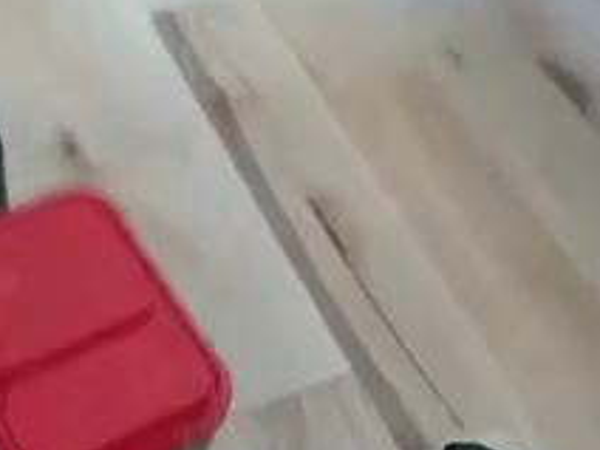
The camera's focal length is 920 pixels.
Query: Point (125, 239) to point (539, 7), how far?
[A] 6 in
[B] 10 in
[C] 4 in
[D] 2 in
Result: B
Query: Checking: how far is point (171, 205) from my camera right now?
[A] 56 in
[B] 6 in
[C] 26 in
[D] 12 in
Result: D
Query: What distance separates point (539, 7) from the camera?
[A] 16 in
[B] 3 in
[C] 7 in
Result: A
